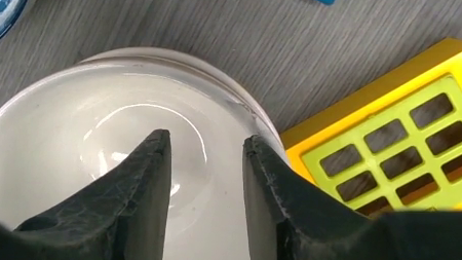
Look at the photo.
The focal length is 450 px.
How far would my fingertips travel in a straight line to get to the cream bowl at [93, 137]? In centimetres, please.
6.3 cm

